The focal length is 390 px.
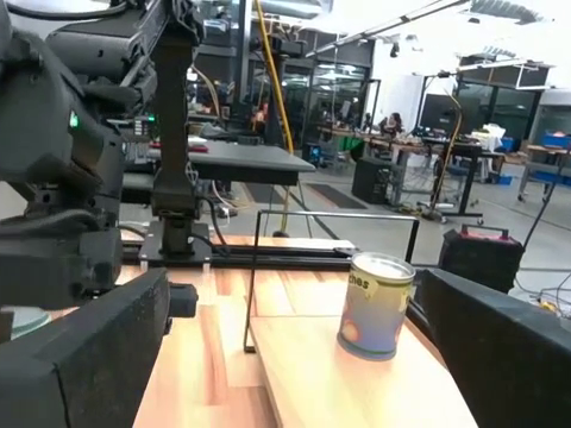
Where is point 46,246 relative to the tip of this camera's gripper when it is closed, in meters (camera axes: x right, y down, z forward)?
(-0.137, -0.001, 0.097)

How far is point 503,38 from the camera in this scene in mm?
4901

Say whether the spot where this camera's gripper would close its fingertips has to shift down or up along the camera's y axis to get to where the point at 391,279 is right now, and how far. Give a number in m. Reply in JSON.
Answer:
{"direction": "down", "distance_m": 0.048}

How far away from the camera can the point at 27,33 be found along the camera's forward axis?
19.3cm

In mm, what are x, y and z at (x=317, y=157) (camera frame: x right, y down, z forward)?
(426, -777, 5349)

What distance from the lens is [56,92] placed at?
7.57 inches

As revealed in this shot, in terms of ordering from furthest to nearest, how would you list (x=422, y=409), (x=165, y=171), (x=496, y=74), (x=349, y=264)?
(x=496, y=74) > (x=349, y=264) > (x=165, y=171) > (x=422, y=409)

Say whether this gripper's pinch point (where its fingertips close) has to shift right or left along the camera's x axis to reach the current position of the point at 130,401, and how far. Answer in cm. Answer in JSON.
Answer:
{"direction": "left", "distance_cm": 3.8}

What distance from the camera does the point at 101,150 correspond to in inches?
9.72

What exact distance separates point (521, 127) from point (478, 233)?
3327mm

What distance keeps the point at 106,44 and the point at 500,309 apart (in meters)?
0.296

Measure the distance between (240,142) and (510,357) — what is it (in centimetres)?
137.5

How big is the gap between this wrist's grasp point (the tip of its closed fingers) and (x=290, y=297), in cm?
52.4

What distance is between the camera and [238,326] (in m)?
0.526

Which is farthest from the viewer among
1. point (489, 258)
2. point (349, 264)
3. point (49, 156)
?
point (489, 258)

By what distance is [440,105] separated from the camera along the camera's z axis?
416.1 cm

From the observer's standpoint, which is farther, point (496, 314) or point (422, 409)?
point (422, 409)

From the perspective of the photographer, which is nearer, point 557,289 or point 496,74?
point 557,289

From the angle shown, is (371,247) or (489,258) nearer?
(489,258)

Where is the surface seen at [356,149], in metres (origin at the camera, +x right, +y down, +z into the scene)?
(0.936, -0.864, 5.205)

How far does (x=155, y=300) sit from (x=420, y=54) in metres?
5.640

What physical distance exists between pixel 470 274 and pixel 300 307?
2435 mm

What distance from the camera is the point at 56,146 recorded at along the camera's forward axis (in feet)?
0.630

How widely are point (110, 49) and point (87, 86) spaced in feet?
0.141

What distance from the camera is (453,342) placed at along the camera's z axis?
0.094 m

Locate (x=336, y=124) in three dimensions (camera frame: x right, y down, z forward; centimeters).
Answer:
(66.9, -120.1, 520.8)

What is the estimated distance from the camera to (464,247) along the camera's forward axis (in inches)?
102.90
